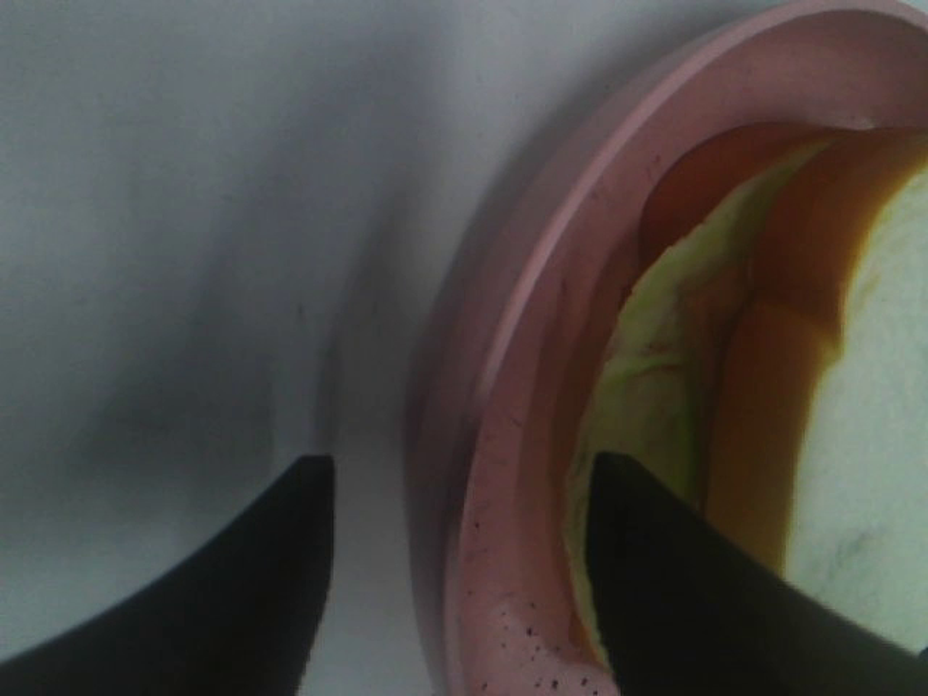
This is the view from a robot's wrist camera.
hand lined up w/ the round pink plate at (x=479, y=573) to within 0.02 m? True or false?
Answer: False.
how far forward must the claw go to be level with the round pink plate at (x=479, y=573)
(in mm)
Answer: 32 mm.
